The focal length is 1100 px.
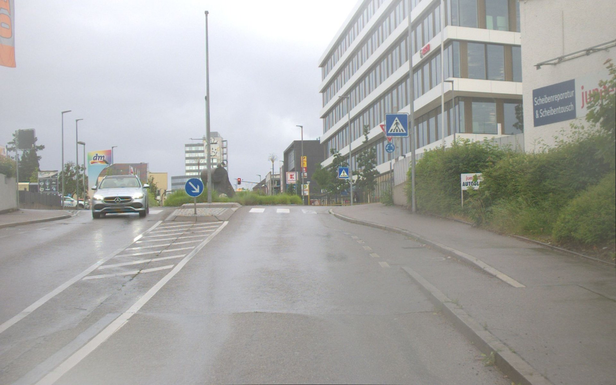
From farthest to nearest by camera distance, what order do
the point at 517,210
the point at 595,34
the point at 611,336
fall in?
1. the point at 595,34
2. the point at 517,210
3. the point at 611,336

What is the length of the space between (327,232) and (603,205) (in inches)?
800

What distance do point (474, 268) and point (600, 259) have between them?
1.80 metres

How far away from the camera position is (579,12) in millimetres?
27986

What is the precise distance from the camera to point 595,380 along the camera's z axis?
24.6ft

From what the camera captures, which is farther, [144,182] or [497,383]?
[144,182]

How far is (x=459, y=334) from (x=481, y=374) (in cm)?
210

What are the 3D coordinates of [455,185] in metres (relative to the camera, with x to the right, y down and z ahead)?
(4.24, -0.07, 31.15)

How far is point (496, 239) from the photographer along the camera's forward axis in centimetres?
2137

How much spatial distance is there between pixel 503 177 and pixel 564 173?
3622mm

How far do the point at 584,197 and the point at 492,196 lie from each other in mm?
6886

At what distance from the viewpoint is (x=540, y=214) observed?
21596 mm

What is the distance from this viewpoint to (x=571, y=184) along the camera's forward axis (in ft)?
70.8

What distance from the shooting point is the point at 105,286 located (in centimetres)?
1490

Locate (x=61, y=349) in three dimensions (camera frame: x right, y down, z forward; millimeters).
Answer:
(-2136, 1394, 9615)

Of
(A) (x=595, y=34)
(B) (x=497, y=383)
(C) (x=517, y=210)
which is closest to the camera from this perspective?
(B) (x=497, y=383)

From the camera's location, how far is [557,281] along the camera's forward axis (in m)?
13.4

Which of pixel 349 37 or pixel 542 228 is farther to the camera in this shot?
pixel 349 37

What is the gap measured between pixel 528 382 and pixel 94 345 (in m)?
4.05

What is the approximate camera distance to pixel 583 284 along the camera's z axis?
42.8ft

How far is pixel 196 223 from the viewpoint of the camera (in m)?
32.3

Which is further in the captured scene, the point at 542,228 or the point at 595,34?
the point at 595,34

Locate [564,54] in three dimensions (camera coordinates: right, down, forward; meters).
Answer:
(6.75, -3.49, 28.69)
